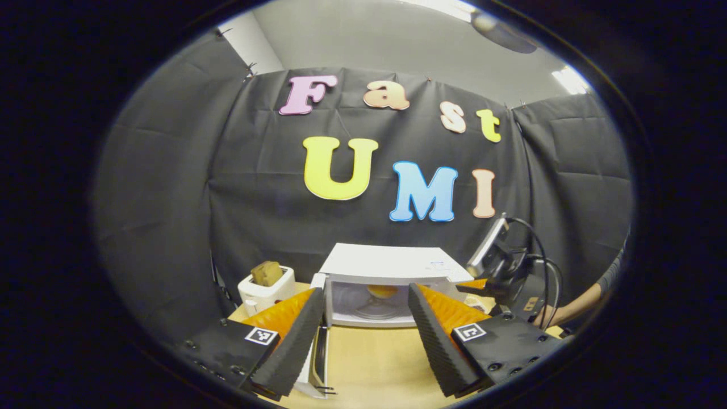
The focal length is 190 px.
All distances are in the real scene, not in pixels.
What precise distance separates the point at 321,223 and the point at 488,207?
3.078 ft

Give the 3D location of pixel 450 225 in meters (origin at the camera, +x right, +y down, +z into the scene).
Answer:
(0.459, 0.107, 0.893)

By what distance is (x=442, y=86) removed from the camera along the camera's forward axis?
2.888 ft

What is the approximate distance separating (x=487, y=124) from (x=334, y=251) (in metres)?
1.28

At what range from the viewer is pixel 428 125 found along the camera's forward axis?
854 mm

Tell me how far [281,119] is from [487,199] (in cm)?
122.8

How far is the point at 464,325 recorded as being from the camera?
0.233ft

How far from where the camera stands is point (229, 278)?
0.74 meters

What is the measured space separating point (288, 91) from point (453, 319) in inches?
45.93

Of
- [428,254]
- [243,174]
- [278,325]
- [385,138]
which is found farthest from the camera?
[385,138]

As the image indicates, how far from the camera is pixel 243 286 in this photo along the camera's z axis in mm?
412

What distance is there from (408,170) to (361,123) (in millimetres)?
355

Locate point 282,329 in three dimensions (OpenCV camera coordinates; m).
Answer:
(-0.046, 0.077, 0.072)

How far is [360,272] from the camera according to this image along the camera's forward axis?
44.3 cm

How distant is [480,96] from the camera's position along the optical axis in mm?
903

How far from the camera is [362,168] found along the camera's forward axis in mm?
821

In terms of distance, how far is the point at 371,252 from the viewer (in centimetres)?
61.7

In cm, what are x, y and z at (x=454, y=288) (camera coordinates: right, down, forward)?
(24.2, 24.5, 40.3)

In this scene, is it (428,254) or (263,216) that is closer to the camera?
(428,254)

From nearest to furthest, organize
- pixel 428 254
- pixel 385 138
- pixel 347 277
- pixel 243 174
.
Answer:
1. pixel 347 277
2. pixel 428 254
3. pixel 243 174
4. pixel 385 138

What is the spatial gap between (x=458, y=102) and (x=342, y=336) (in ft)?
4.94

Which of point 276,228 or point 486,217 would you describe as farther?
point 486,217
